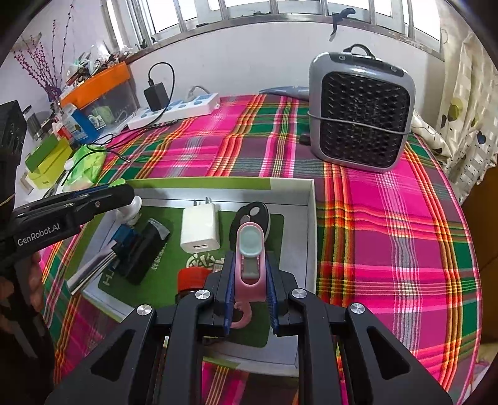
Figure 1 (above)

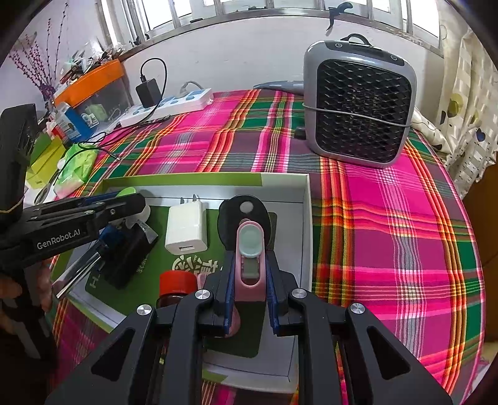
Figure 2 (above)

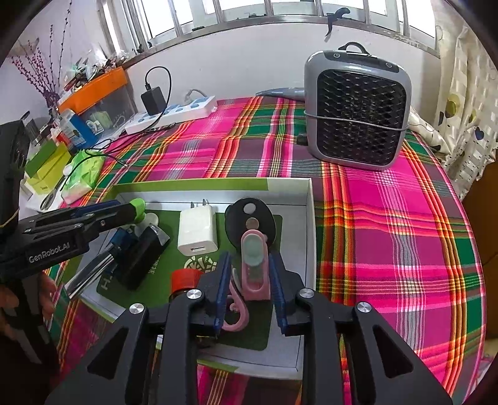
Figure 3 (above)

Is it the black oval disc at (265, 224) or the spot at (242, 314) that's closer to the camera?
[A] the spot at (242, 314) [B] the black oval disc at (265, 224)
A
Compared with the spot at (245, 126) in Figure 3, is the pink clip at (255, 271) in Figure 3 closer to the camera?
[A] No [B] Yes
B
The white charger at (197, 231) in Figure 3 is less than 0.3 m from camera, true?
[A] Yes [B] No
A
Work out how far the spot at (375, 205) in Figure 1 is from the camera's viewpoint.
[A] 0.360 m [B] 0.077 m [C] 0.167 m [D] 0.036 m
C
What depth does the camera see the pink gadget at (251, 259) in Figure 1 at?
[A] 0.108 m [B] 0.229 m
A
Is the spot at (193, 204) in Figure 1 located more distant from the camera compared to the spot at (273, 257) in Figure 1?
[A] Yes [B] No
A
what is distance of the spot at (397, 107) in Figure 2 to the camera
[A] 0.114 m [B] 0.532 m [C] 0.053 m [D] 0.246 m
A
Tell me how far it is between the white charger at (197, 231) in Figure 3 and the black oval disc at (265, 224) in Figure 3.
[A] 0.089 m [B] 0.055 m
B
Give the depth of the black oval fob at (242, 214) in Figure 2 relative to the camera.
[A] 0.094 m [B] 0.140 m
B
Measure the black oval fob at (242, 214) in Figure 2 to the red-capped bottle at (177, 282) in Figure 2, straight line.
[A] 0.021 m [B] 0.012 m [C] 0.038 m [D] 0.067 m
D
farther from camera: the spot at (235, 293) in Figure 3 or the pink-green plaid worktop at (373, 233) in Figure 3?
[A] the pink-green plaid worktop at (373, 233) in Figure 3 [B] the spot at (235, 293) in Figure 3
A
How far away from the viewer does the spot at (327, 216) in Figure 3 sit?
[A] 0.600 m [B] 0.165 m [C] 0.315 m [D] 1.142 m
B
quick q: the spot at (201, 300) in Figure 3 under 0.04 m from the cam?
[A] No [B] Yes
A
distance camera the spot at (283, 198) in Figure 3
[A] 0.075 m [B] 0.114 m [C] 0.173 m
C
